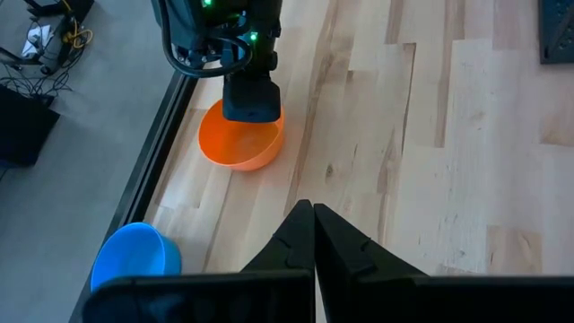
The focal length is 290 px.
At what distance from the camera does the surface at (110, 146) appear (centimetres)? 202.6 centimetres
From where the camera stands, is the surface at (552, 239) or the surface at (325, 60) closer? the surface at (552, 239)
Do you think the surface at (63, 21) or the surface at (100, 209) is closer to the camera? the surface at (100, 209)
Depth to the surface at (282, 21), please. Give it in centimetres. 50.8 centimetres
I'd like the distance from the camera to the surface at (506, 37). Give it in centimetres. 35.4 centimetres
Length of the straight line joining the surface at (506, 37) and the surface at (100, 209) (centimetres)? 213.7 centimetres
